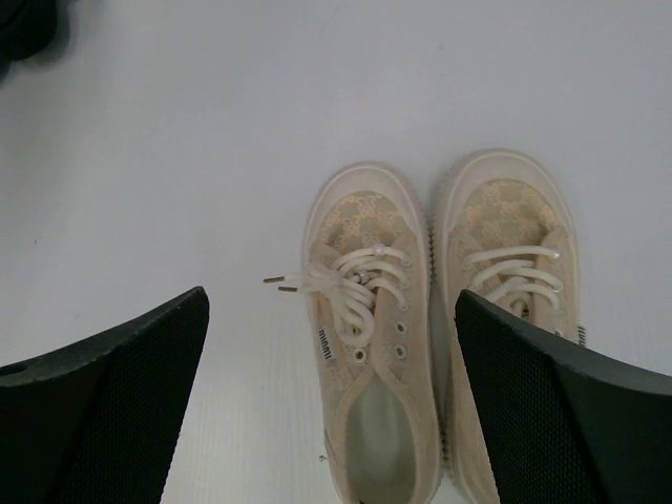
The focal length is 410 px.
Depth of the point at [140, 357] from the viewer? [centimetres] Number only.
10.0

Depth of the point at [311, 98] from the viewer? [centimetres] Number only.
37.4

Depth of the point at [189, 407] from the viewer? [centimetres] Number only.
33.3

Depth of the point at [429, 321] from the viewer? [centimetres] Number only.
30.2

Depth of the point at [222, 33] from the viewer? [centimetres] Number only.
41.2

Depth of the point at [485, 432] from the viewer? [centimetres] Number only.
12.2

